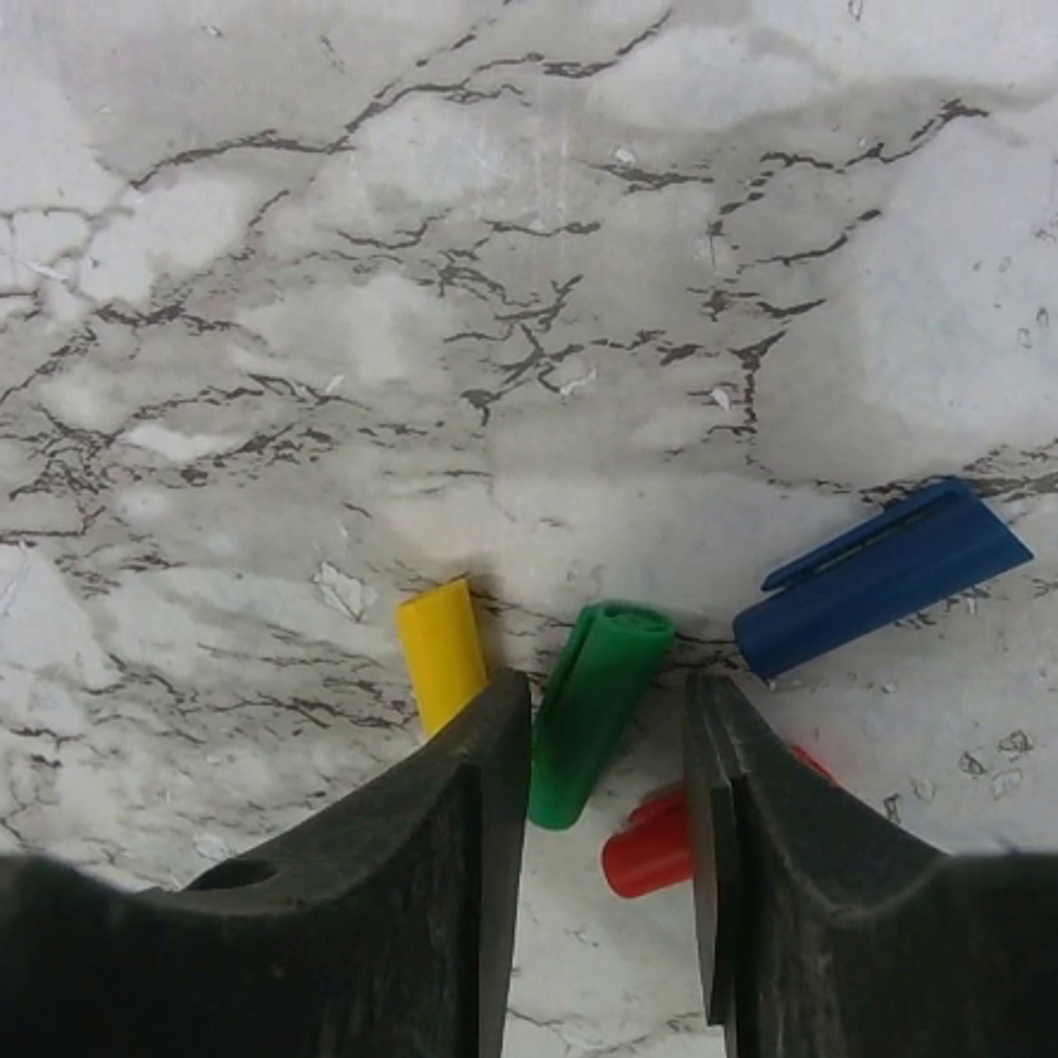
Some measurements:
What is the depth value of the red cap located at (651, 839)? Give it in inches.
It's roughly 6.1 in from the lens.
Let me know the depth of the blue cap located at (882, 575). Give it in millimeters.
I'd estimate 129 mm.
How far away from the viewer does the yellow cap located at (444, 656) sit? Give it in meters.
Roughly 0.150 m.
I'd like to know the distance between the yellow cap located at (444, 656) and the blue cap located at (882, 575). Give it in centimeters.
6.9 cm or so.
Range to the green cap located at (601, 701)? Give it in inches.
Close to 5.8 in.
